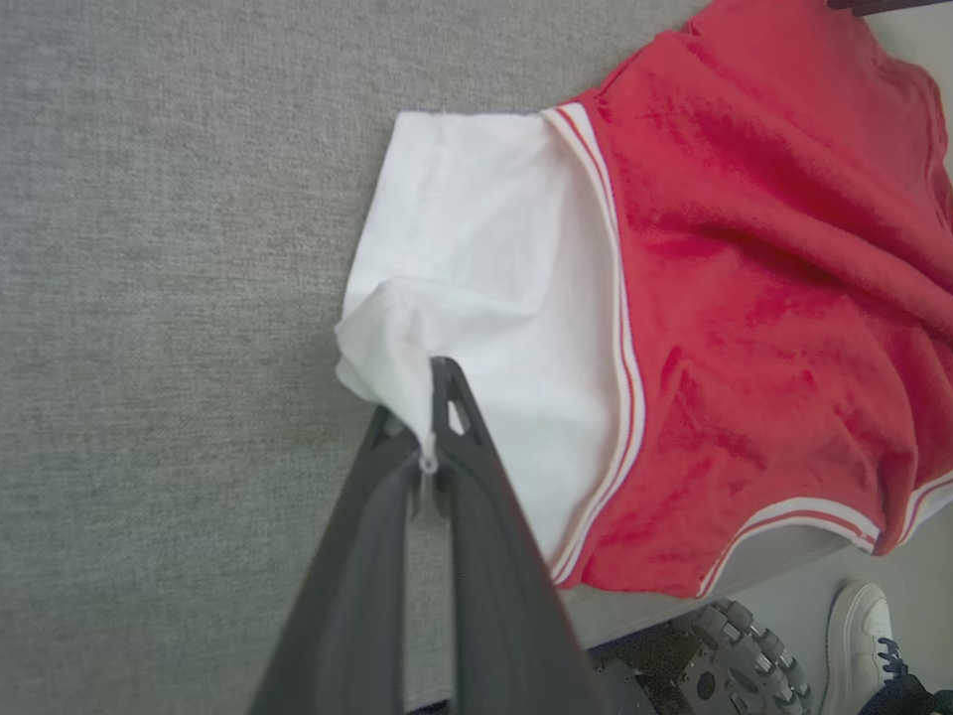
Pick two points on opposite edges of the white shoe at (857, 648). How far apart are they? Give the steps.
Physical size ≈ 9.6 cm
Edges: (827, 646), (897, 652)
Size in pixels = sqrt((897 - 827)^2 + (652 - 646)^2) = 70 px
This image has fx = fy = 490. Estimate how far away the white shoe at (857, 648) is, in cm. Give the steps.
Distance = focal length * physical size / size in pixels = 490 * 9.6 / 70 = 67.2 cm
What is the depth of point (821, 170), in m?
0.19
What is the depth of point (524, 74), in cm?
16.5
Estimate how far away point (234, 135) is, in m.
0.13
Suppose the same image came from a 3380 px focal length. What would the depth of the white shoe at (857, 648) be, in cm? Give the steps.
Distance = focal length * physical size / size in pixels = 3380 * 9.6 / 70 = 463.5 cm
